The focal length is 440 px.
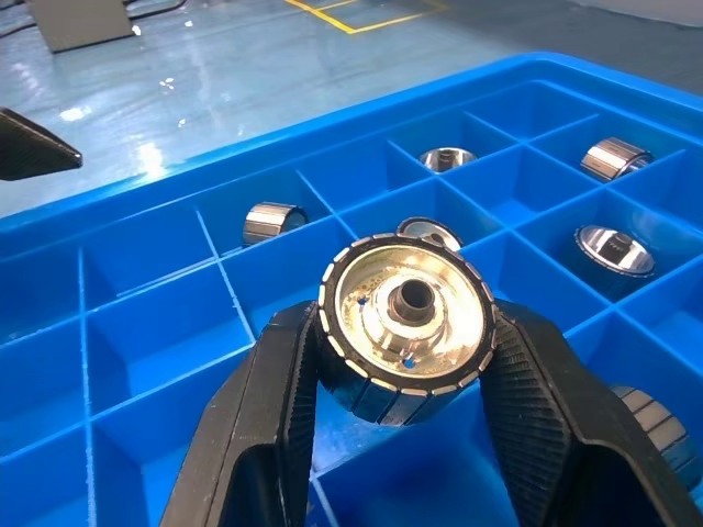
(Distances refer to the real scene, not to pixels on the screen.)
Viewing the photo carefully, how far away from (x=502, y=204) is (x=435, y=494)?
15.1 cm

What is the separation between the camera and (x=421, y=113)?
23.7 cm

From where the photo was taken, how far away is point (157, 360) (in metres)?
0.184

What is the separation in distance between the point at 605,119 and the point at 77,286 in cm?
27.4

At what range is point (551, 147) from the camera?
228 millimetres

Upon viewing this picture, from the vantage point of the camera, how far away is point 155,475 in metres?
0.150

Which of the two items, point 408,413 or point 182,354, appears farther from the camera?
point 182,354

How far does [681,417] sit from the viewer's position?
0.433 feet

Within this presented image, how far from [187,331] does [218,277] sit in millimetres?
29

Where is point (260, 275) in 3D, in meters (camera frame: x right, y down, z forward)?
(-0.037, 0.005, 0.189)

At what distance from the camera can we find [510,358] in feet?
0.256

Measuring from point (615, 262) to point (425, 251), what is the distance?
12.4 centimetres

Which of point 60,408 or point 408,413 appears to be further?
point 60,408

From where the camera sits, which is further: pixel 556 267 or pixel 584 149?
pixel 584 149

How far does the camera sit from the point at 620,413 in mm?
62

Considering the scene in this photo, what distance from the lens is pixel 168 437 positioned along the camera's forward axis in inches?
5.96

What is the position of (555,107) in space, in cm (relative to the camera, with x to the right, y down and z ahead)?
(12.2, -9.2, 25.2)

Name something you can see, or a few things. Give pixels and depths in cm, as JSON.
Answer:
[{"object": "ridged silver metal roller", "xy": [408, 325], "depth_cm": 7.9}]
